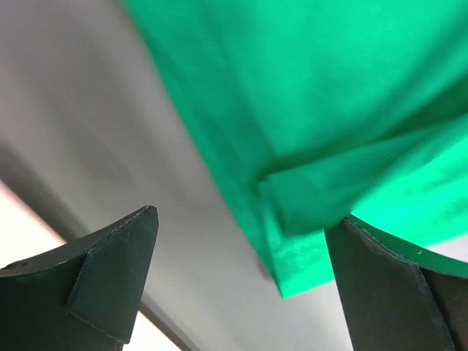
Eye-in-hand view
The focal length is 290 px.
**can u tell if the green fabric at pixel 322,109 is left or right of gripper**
Right.

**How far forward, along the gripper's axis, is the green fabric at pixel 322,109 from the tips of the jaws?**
About 3 cm.

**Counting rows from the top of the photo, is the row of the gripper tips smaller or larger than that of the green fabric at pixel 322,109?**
Larger.

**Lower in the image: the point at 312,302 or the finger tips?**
The point at 312,302.

